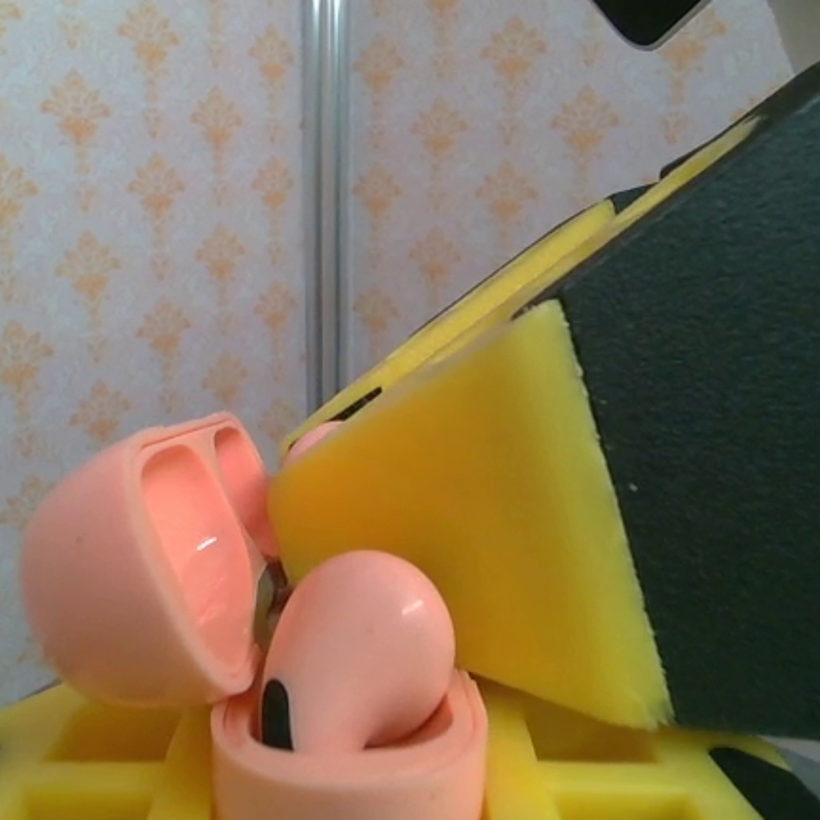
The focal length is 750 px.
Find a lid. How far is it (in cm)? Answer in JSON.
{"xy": [131, 583], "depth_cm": 5.4}
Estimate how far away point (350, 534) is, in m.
0.071
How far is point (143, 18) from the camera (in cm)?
60.1
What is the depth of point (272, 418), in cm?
80.7
